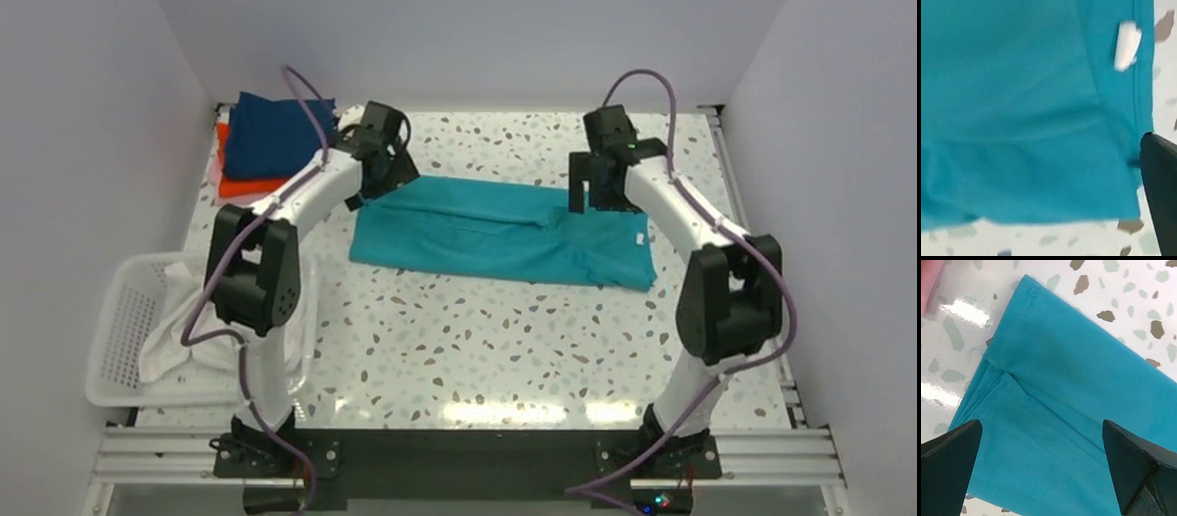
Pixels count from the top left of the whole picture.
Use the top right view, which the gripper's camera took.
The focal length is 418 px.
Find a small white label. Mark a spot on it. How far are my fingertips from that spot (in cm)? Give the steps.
Where the fingertips would meet: at (1018, 144), depth ~ 14.9 cm
Small white label: at (1127, 46), depth ~ 25.4 cm
Ahead = object depth - fingertip depth = 25.4 - 14.9 = 10.5 cm
Right of the fingertips ~ 6.6 cm
Down from the fingertips ~ -4.7 cm
Distance = sqrt(ahead**2 + right**2 + down**2) = sqrt(10.5**2 + 6.6**2 + (-4.7)**2) = 13.3 cm
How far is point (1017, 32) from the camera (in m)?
0.240
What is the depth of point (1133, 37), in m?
0.252
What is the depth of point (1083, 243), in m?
0.303
